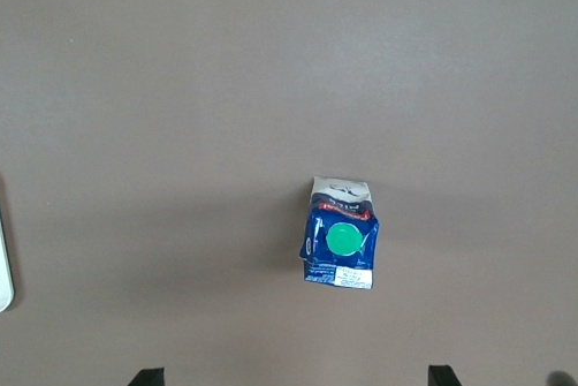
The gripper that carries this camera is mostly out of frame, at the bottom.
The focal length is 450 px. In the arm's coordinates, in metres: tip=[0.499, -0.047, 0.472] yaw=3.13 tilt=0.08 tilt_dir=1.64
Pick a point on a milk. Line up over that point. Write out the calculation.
Milk: at (340, 246)
Going straight down, the gripper lands at: (310, 214)
Offset right in the image ~ 0.028 m
Offset up in the image ~ -0.027 m
Image right, in the arm's axes = (cos(yaw), sin(yaw)) = (cos(3.13), sin(3.13)) = (-1.000, 0.012)
Image up, in the arm's axes = (-sin(yaw), cos(yaw)) = (-0.012, -1.000)
Move = offset right * image right + offset up * image up = 0.028 * (-1.000, 0.012) + (-0.027) * (-0.012, -1.000) = (-0.028, 0.027) m
Target = tip + move = (0.499, -0.047) + (-0.028, 0.027) = (0.471, -0.020) m
Length of the move = sqrt((-0.028)**2 + 0.027**2) = 0.039 m
Lined up to begin with (within 0.02 m)? 0.039 >= 0.02, so no
